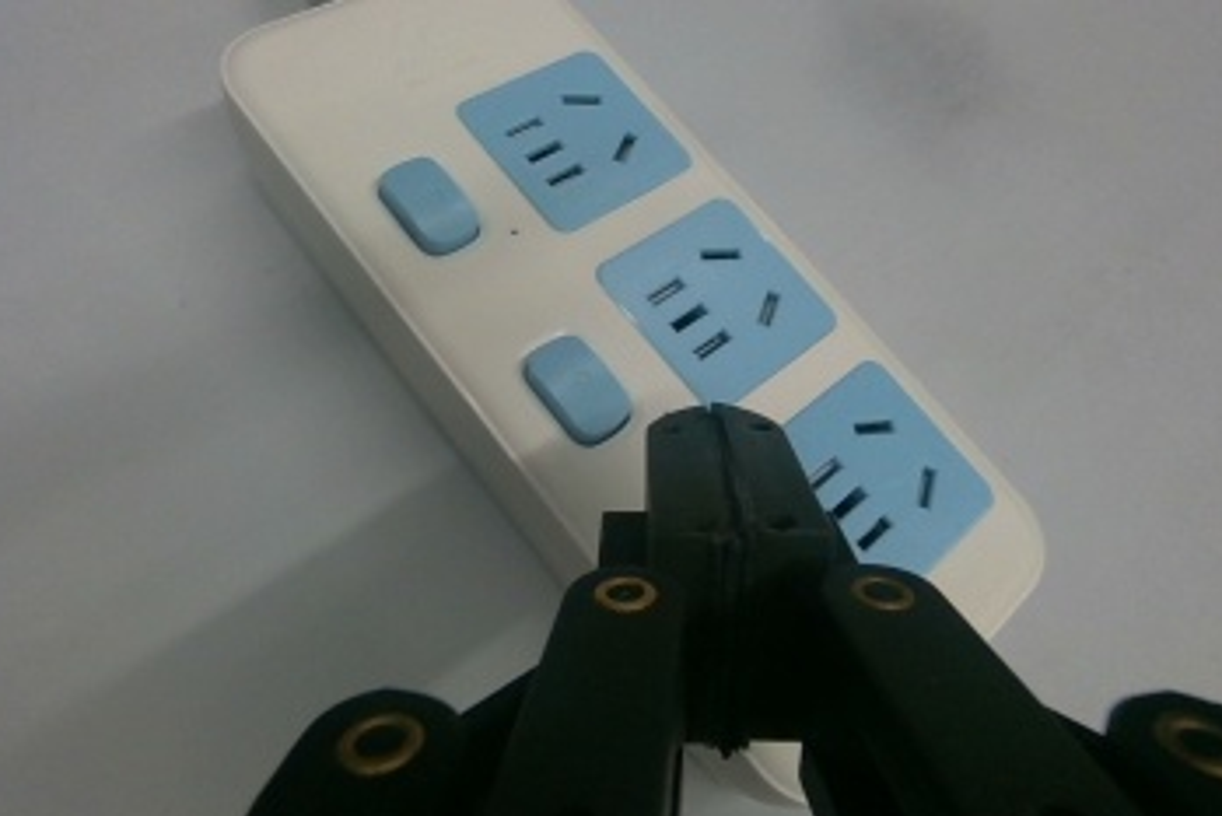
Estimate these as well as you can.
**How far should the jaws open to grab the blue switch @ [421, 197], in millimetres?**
12 mm

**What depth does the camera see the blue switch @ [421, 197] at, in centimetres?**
12.9 cm

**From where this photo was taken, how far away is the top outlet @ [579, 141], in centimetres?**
14.3 cm

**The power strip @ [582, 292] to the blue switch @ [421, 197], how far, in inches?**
1.2 in

